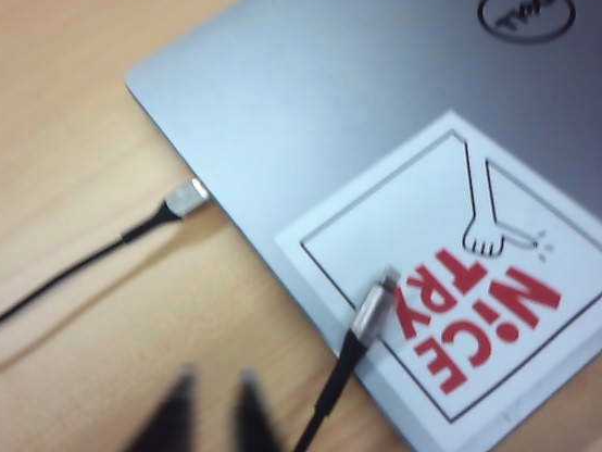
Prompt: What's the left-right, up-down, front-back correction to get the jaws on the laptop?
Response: right: 6.2 centimetres, then up: 0.9 centimetres, then forward: 13.8 centimetres

